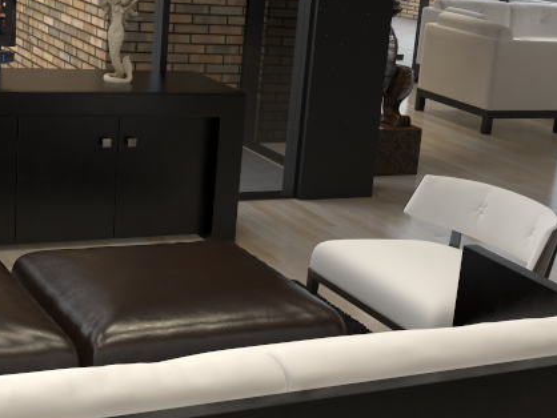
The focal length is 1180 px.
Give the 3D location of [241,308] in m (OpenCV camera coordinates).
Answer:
(-0.11, 0.30, 3.51)

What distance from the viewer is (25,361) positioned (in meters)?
3.14

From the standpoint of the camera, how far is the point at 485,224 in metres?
4.41

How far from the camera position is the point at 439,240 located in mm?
6135

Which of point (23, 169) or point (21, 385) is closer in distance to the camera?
point (21, 385)

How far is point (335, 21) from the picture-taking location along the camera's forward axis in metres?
6.48

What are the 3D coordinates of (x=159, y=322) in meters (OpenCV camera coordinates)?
(-0.34, 0.32, 3.36)

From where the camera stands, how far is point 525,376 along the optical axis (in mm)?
2448

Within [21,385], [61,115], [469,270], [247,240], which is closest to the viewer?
[21,385]

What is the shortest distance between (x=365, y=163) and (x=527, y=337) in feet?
14.3

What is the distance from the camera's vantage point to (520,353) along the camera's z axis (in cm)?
249

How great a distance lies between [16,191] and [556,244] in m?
2.48

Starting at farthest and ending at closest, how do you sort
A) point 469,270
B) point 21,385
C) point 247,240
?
point 247,240, point 469,270, point 21,385

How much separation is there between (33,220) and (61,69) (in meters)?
0.82

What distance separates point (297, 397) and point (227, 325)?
124 cm

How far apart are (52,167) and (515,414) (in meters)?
3.28

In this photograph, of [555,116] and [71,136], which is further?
[555,116]

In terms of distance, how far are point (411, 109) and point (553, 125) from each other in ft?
4.01

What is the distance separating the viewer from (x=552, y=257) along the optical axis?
4.07 m

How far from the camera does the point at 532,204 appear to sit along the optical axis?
4.25 meters

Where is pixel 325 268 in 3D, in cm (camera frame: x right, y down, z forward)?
(18, 22, 432)

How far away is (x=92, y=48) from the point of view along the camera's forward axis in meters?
5.99

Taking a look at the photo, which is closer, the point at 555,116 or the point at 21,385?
the point at 21,385
